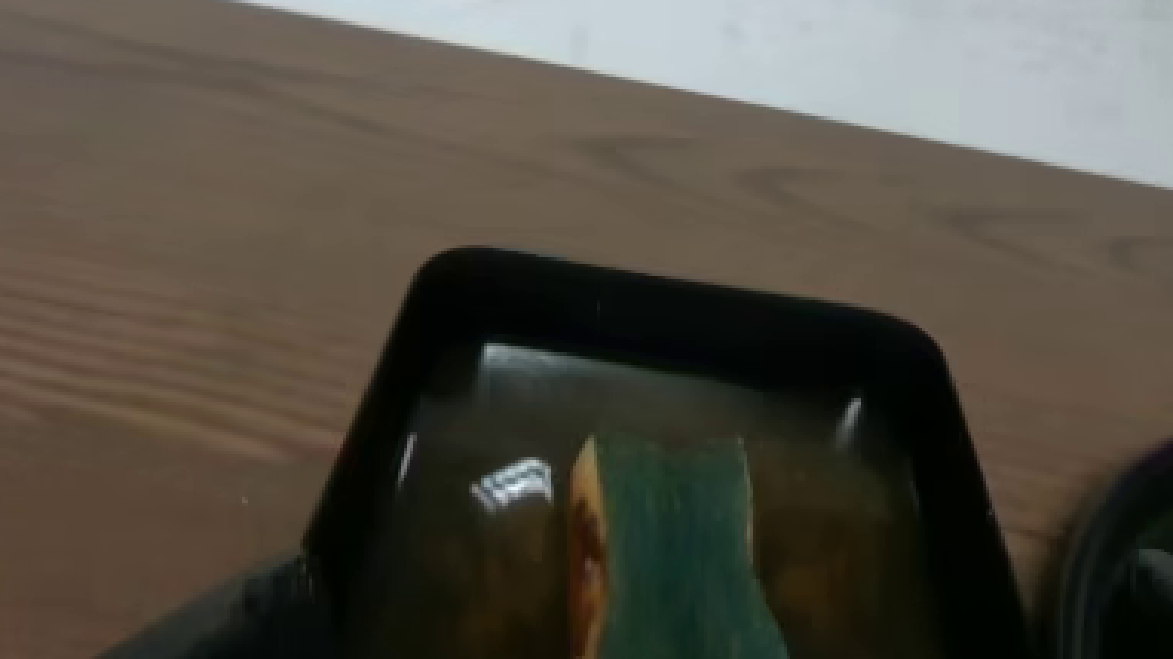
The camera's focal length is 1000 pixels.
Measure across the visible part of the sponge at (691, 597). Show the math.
True span ≈ 5.3 cm
Opposite edges: (569, 596), (762, 599)
Apparent span = sqrt((762 - 569)^2 + (599 - 596)^2) = 193 px
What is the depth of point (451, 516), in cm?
29.9
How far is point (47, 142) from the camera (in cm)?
42.8
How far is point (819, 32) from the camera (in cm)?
58.8
